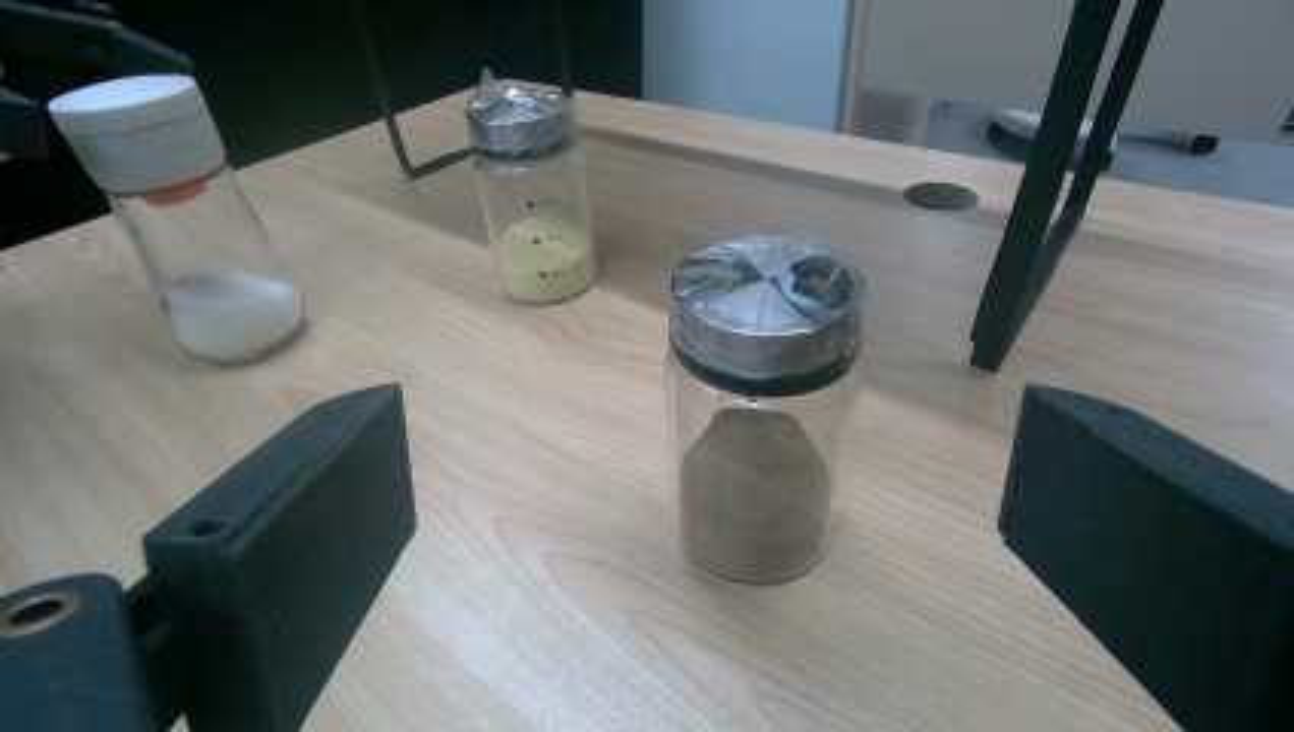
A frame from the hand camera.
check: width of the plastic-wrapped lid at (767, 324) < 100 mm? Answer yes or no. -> Yes
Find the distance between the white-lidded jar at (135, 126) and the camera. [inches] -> It's about 11.9 in away.
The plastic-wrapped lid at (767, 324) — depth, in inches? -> 7.5 in or so.
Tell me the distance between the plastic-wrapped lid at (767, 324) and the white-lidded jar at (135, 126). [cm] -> roughly 30.8 cm
